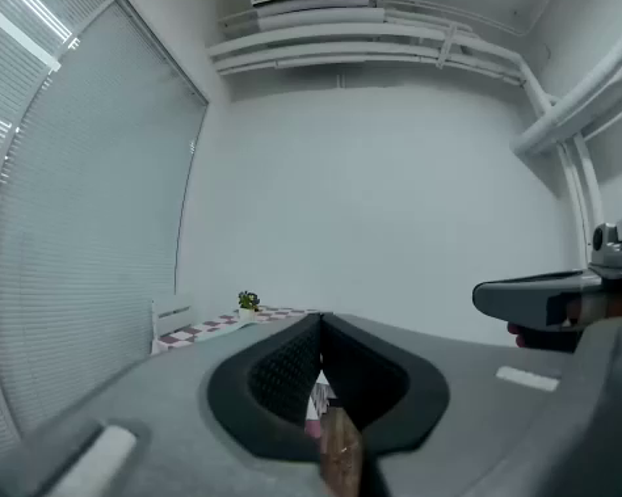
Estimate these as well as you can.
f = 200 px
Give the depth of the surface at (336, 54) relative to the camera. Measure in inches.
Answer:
44.1 inches, roughly.
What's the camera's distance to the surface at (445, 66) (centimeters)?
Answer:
Looks like 125.6 centimeters.
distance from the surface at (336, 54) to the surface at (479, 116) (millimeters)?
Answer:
It's about 1386 millimeters.
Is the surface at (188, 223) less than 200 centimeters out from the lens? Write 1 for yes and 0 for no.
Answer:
1
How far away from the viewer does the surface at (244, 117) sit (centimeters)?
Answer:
I'd estimate 154.8 centimeters.
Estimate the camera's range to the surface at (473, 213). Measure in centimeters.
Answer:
I'd say 118.7 centimeters.
